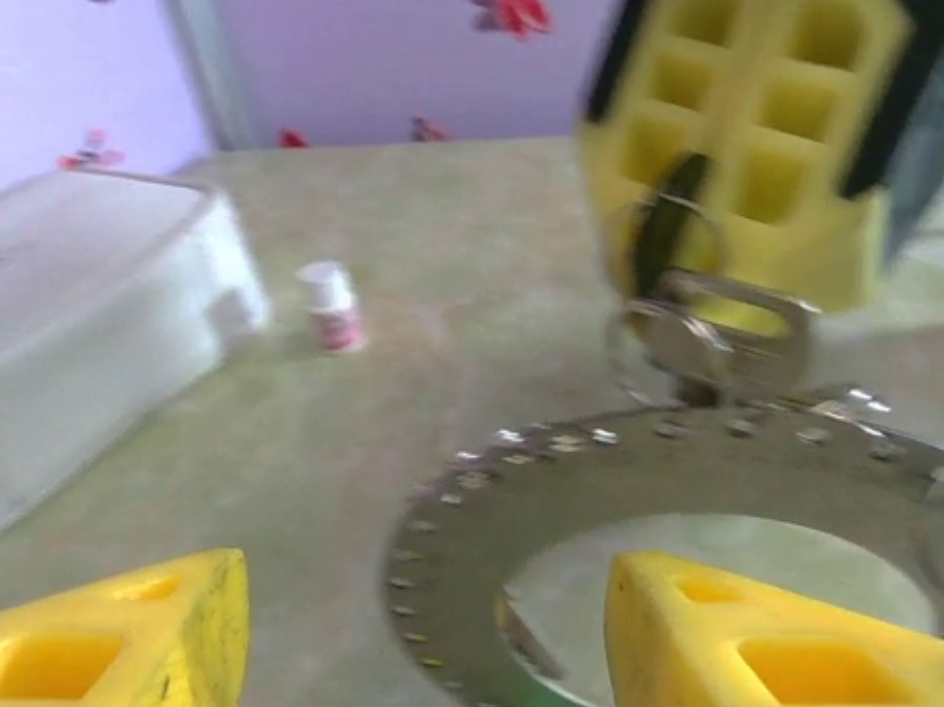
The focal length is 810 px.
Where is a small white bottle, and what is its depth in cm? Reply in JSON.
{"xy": [330, 297], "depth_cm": 46.6}
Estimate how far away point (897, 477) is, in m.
0.121
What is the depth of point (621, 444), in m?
0.130
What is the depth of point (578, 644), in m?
0.286
